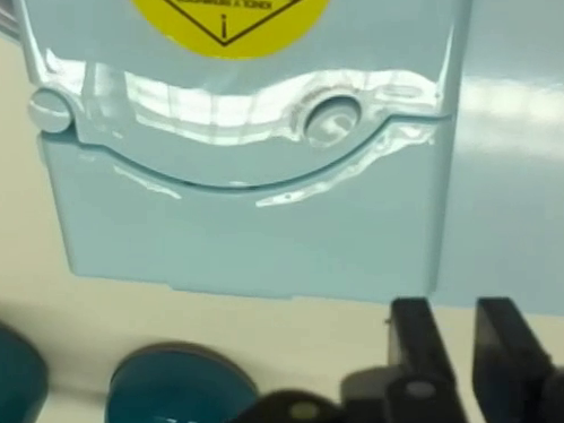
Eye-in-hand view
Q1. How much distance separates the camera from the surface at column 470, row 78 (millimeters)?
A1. About 249 millimeters

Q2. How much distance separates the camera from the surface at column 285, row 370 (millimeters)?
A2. About 614 millimeters

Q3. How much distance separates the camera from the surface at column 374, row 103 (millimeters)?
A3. About 253 millimeters

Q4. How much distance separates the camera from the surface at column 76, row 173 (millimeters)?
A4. About 288 millimeters

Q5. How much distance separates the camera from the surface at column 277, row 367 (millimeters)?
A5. About 614 millimeters

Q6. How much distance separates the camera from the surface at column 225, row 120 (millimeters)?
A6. About 265 millimeters

